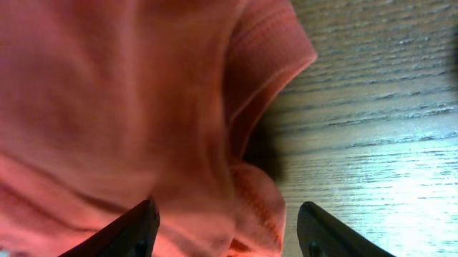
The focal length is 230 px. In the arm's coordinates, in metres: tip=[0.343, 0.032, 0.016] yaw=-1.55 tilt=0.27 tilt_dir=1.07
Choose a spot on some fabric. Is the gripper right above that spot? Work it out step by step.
Fabric: pixel (144, 79)
Where the gripper would land: (232, 197)
Offset right in the image ≈ -0.039 m
Offset up in the image ≈ 0.052 m
Image right, in the arm's axes = (cos(yaw), sin(yaw)) = (cos(-1.55), sin(-1.55)) = (0.021, -1.000)
Image up, in the arm's axes = (-sin(yaw), cos(yaw)) = (1.000, 0.021)
Move = offset right · image right + offset up · image up = -0.039 · (0.021, -1.000) + 0.052 · (1.000, 0.021) = (0.051, 0.040) m
Target = tip + move = (0.343, 0.032) + (0.051, 0.040) = (0.394, 0.072) m
Length of the move = √(0.051² + 0.040²) = 0.065 m
Lined up (within 0.02 m)? 0.065 ≥ 0.02, so no
